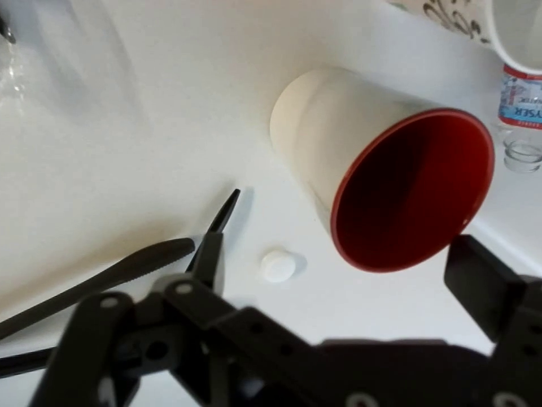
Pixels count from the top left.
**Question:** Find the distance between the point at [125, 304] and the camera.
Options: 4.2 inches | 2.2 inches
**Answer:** 4.2 inches

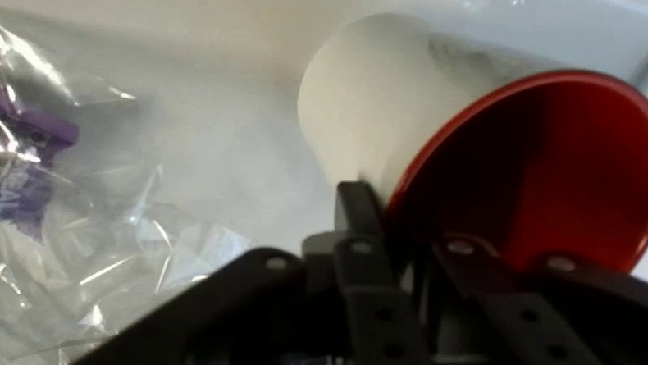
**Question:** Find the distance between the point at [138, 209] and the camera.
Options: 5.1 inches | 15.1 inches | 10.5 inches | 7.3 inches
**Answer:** 10.5 inches

